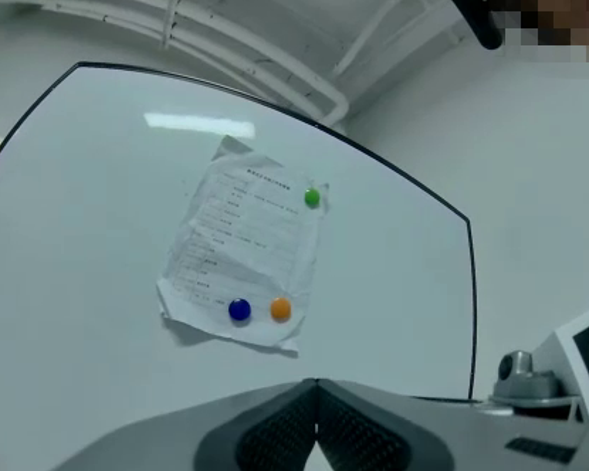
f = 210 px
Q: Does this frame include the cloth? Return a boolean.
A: False
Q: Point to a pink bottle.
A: No pink bottle in view
